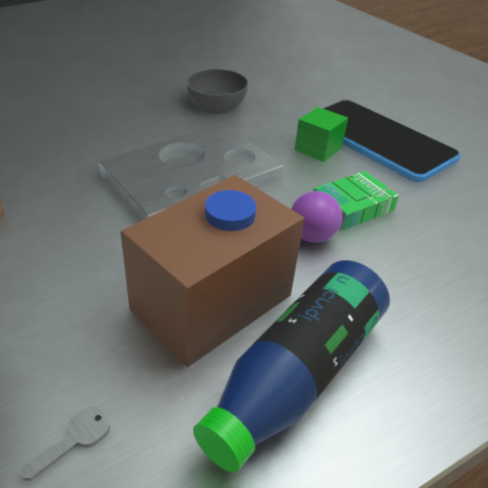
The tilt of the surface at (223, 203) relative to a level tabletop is 0°.
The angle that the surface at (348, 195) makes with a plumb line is 90°.
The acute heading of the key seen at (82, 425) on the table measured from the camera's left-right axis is 47°.
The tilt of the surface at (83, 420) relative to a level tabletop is 0°.
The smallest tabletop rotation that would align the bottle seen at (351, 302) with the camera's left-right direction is 53°.
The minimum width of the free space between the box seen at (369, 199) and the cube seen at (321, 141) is 0.05 m.
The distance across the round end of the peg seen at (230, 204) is 0.03 m.
